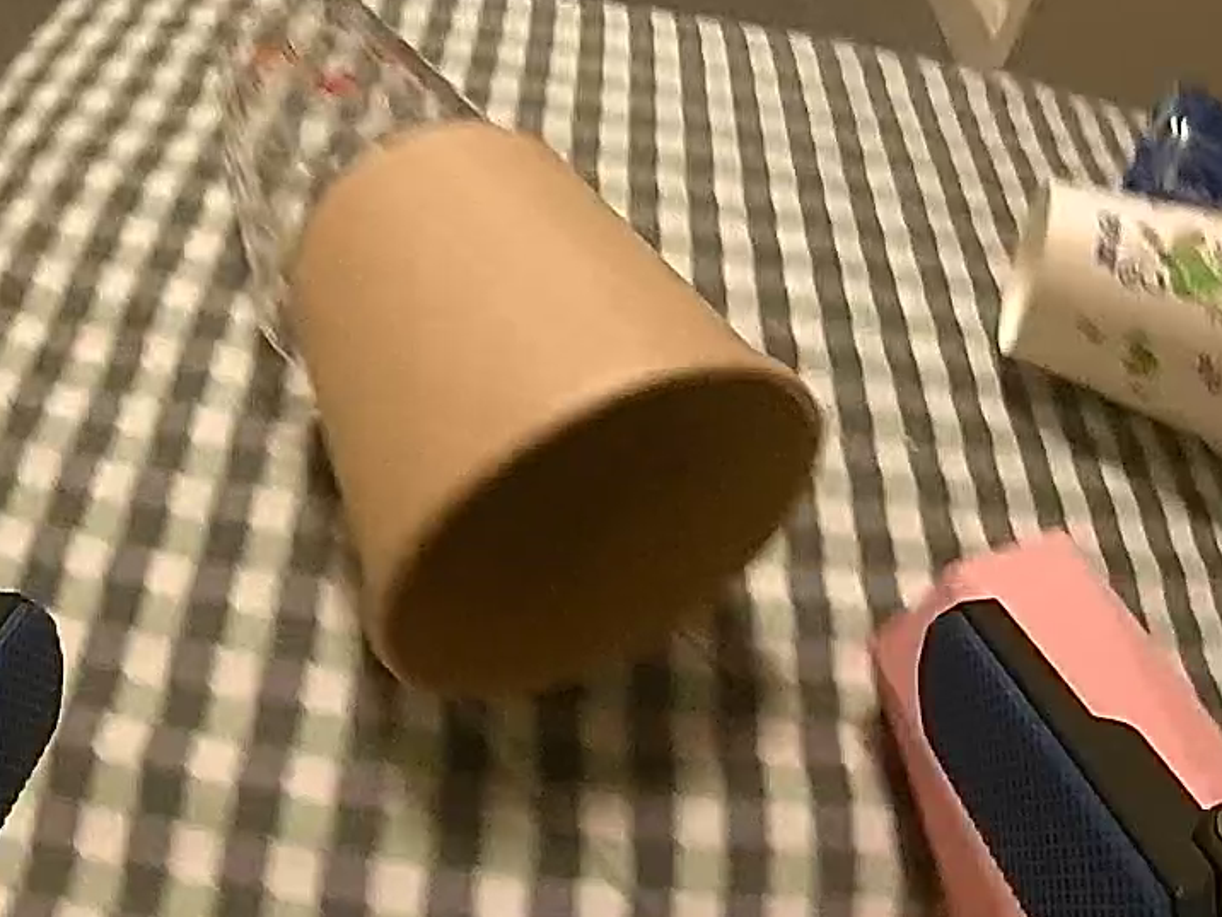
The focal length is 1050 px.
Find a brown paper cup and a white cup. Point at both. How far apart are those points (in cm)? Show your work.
Brown paper cup: pixel (511, 414), depth ≈ 15.4 cm
White cup: pixel (1166, 304), depth ≈ 23.9 cm
Offset across the image ≈ 17.9 cm
Depth offset = 23.9 - 15.4 = 8.5 cm
Total distance = sqrt(offset across the image^2 + depth offset^2) = sqrt(17.9^2 + 8.5^2) = 19.8 cm
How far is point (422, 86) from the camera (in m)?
0.239
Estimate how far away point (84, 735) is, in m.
0.184
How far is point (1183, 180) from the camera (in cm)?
28.3
